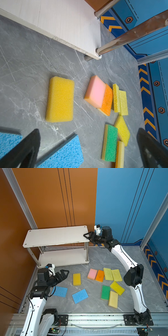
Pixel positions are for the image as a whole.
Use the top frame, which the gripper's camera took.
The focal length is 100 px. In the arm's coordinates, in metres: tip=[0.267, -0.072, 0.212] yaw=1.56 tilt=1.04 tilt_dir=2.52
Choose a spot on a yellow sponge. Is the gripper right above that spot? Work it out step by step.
Yellow sponge: pixel (60, 99)
Spot straight below the gripper: (26, 122)
Gap right in the picture ≈ 0.066 m
Gap up in the picture ≈ 0.051 m
Picture right, in the arm's axes = (cos(yaw), sin(yaw)) = (cos(1.56), sin(1.56)) = (0.011, 1.000)
Picture up, in the arm's axes = (-sin(yaw), cos(yaw)) = (-1.000, 0.011)
Move = gap right × picture right + gap up × picture up = 0.066 × (0.011, 1.000) + 0.051 × (-1.000, 0.011) = (-0.050, 0.067) m
New position = tip + move = (0.267, -0.072) + (-0.050, 0.067) = (0.217, -0.005) m
Length of the move = √((-0.050)² + 0.067²) = 0.084 m
Lined up (within 0.02 m)? 0.084 ≥ 0.02, so no
